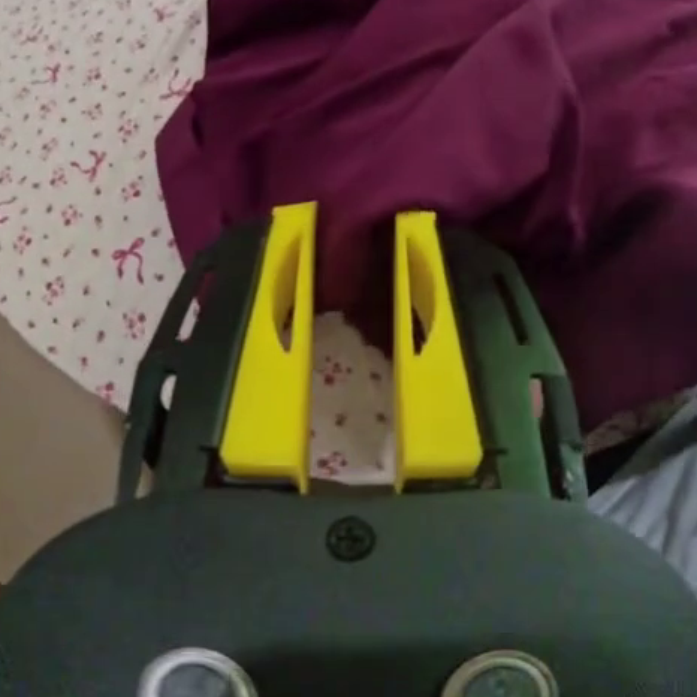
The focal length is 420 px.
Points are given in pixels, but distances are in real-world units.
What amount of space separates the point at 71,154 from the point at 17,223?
0.240ft

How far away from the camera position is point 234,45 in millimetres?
274

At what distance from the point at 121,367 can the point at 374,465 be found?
0.175m

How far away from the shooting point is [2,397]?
267 millimetres

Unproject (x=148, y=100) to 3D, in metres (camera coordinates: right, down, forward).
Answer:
(-0.170, -0.193, 0.281)

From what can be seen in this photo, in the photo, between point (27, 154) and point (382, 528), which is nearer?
point (382, 528)

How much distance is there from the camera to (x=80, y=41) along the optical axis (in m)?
0.284

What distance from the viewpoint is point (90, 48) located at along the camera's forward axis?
11.18 inches

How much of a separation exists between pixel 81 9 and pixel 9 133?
163 millimetres

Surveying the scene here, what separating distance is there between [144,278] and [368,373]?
0.164 m

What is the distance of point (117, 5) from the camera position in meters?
0.289

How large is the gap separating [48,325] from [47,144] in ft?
0.520

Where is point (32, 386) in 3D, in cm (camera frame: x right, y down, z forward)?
(-23.1, 4.5, 26.8)

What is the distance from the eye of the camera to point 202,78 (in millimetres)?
265

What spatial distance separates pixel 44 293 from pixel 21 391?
7.7 centimetres

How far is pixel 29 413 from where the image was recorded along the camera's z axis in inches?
10.54

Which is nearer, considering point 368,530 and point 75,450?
point 368,530

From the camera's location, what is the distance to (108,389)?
0.263 metres

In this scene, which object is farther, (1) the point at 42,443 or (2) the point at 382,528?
(1) the point at 42,443

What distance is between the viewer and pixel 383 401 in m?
0.269

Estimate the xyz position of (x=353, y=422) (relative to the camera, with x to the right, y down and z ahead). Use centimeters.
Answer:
(0.3, 4.7, 26.8)
